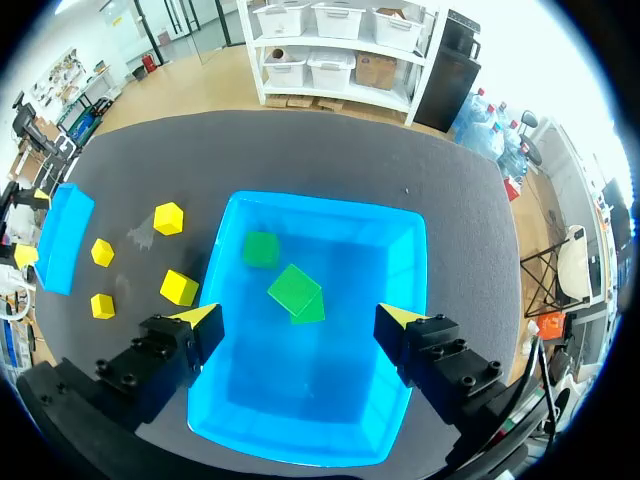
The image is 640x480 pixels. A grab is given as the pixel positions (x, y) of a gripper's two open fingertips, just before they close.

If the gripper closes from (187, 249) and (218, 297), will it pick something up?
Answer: No

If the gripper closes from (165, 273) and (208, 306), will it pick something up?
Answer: Yes

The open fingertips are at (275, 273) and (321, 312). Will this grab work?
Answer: Yes

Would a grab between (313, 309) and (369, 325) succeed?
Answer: No

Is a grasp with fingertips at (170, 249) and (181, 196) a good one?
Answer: Yes

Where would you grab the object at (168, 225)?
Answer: [[152, 231], [195, 215]]

